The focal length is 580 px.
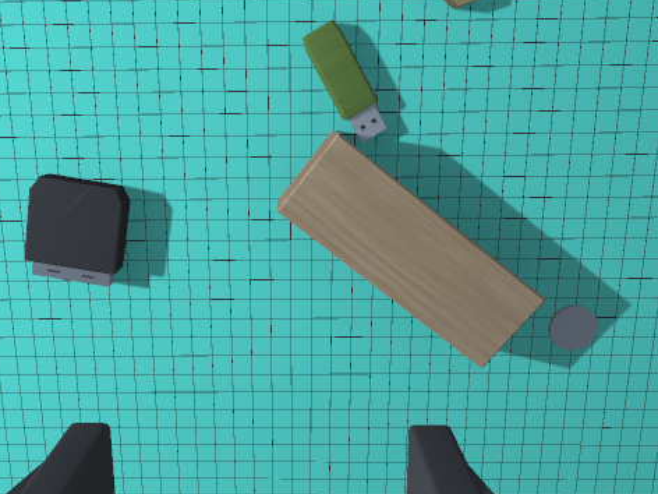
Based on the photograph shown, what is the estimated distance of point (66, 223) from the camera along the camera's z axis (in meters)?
0.24

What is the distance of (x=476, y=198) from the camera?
263 millimetres

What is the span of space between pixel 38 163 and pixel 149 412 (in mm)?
128

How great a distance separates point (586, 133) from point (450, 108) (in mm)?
60

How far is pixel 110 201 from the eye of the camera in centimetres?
23.8

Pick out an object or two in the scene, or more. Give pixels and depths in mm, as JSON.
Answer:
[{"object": "plug", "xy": [77, 229], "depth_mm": 240}, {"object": "coin", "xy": [573, 327], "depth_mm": 279}, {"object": "block", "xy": [407, 250], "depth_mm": 236}]

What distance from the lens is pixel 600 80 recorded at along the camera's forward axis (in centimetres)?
25.4

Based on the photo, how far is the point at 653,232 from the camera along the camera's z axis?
27.2 centimetres

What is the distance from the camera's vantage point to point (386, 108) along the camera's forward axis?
250mm

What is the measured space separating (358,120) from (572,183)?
0.10m

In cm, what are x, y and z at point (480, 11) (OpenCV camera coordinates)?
(6.2, -9.8, 24.3)

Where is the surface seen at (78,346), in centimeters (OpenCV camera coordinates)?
(-11.9, 4.7, 26.7)

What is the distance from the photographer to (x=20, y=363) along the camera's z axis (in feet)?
0.88

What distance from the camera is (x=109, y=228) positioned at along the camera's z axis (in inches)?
9.48
